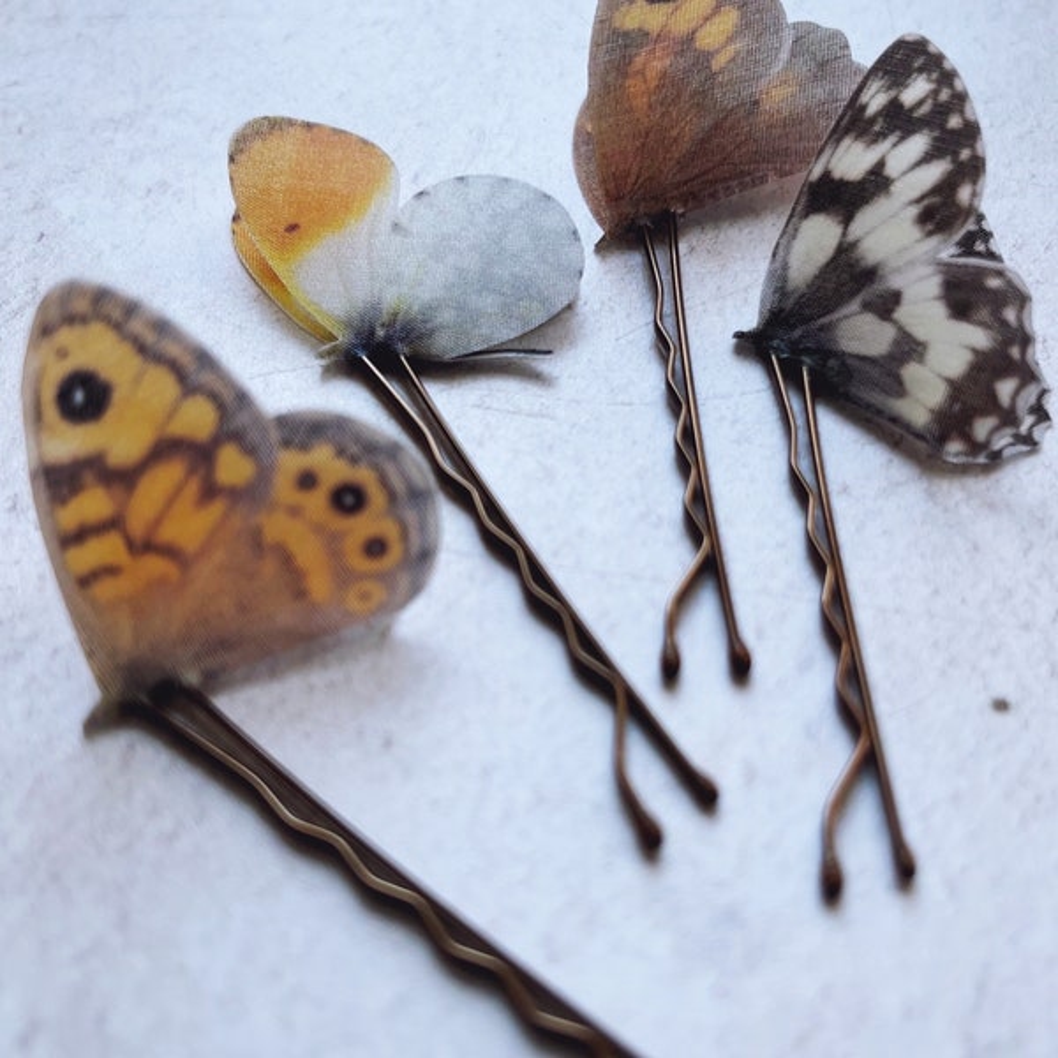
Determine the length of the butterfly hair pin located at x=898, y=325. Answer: 7.1 centimetres.
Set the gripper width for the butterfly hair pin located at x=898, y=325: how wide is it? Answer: 2.4 centimetres.
